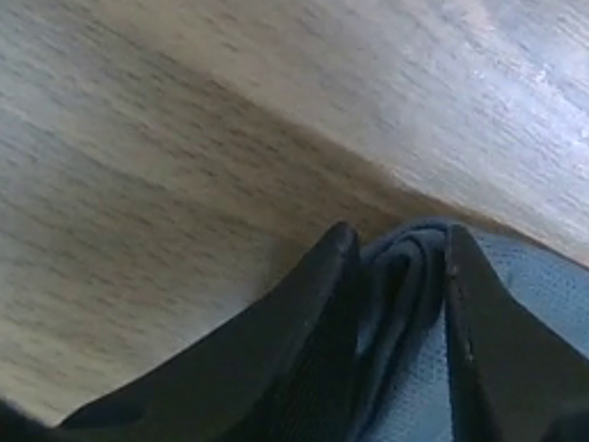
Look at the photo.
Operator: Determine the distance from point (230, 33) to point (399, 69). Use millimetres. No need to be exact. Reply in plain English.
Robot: roughly 29 mm
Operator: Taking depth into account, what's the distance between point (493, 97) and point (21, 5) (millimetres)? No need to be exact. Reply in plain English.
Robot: Around 79 mm.
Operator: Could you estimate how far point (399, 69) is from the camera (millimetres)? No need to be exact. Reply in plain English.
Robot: It's about 153 mm away.
